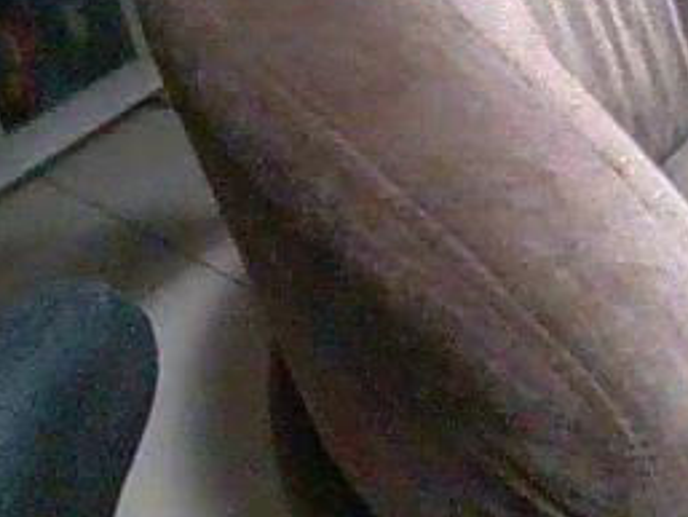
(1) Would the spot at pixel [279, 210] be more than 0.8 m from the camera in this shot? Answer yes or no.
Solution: No.
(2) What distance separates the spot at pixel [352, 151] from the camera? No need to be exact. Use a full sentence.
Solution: The range from the camera to the spot at pixel [352, 151] is 0.39 m.
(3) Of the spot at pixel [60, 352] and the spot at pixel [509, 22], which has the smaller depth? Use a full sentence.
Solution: The nearer to the camera, of the spot at pixel [60, 352] and the spot at pixel [509, 22], is the spot at pixel [60, 352].
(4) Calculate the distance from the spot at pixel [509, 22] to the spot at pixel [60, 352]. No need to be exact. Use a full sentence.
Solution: In the real scene, the spot at pixel [509, 22] and the spot at pixel [60, 352] are separated by 0.39 m, point to point.
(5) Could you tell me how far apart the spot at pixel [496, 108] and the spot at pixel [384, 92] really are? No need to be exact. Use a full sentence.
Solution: In the real scene, the spot at pixel [496, 108] and the spot at pixel [384, 92] are separated by 0.04 m, point to point.
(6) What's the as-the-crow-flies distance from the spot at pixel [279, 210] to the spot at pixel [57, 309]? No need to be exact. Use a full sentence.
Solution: The spot at pixel [57, 309] lies at a distance from the spot at pixel [279, 210] of about 0.33 m.
